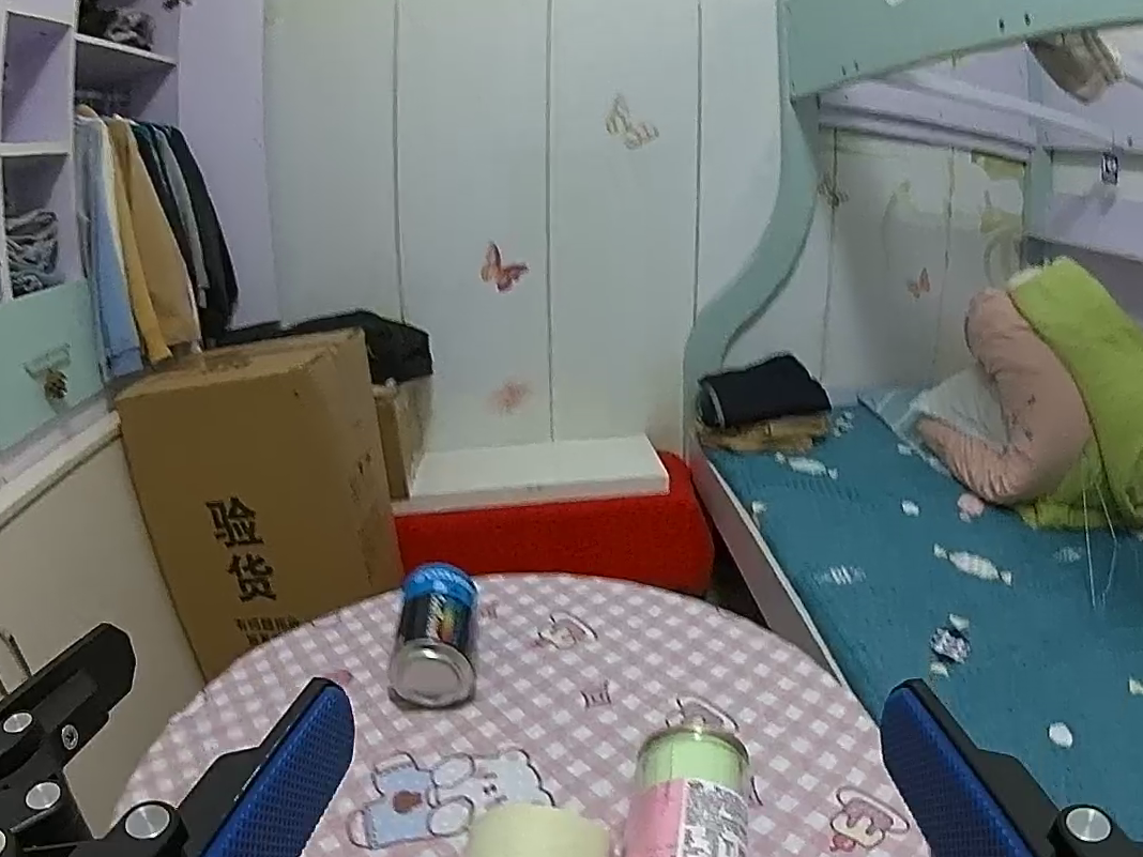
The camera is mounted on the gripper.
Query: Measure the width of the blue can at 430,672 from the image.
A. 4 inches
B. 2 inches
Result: B.
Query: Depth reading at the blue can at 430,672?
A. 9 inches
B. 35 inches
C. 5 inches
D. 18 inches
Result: D.
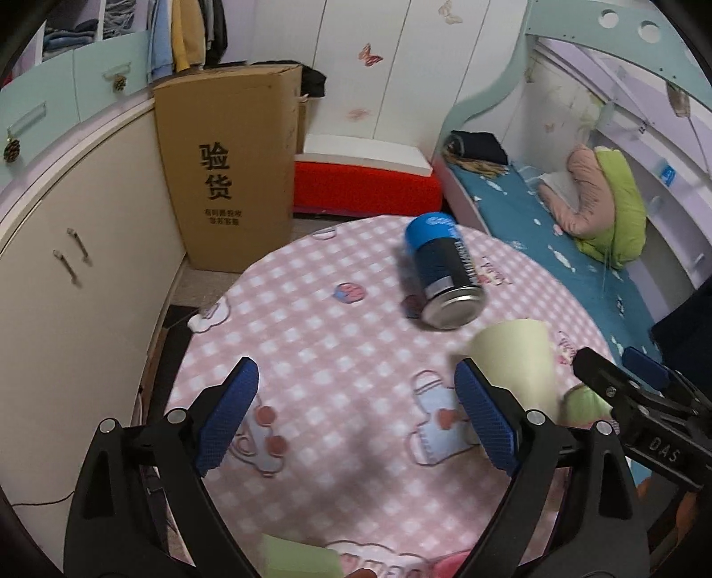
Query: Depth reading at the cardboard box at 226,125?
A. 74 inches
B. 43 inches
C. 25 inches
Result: C.
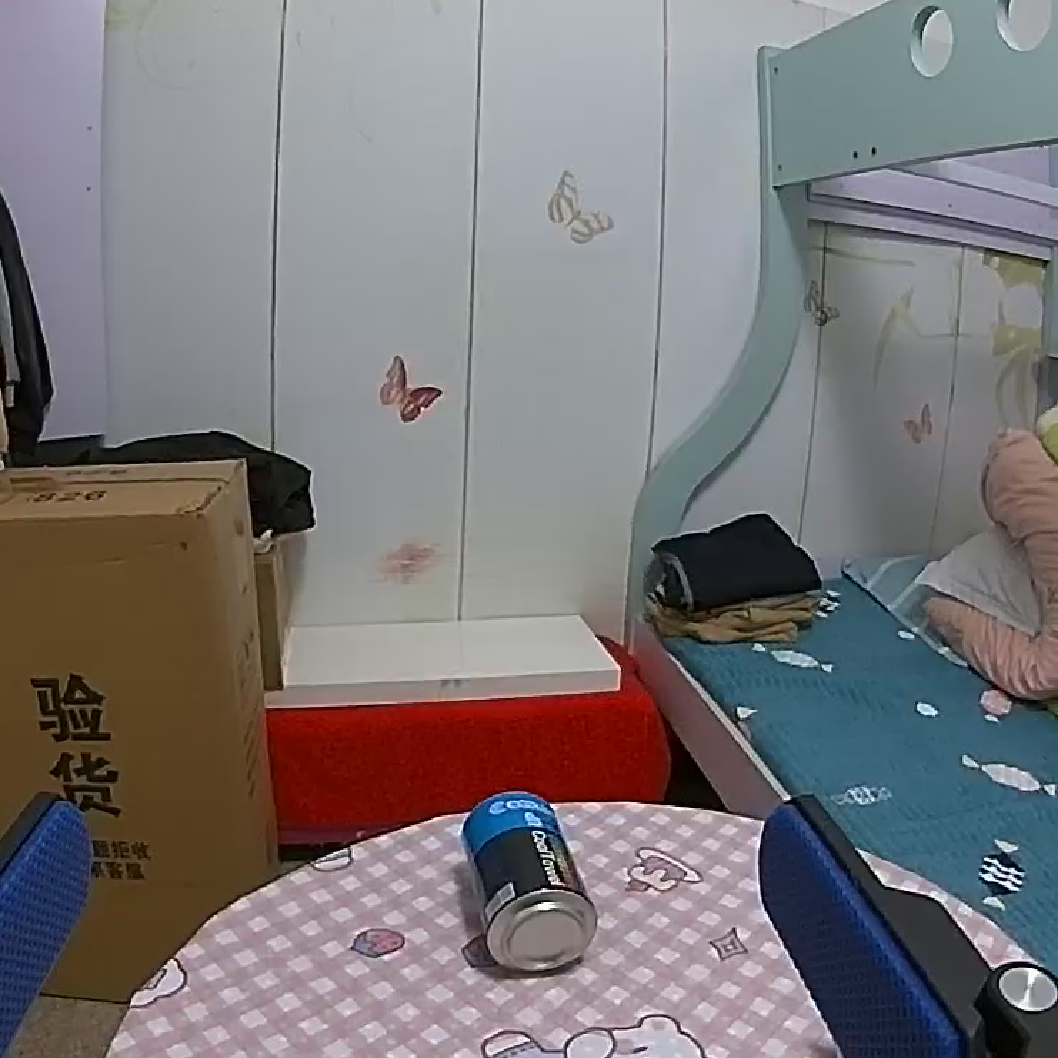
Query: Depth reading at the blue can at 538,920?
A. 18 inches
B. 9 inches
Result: A.
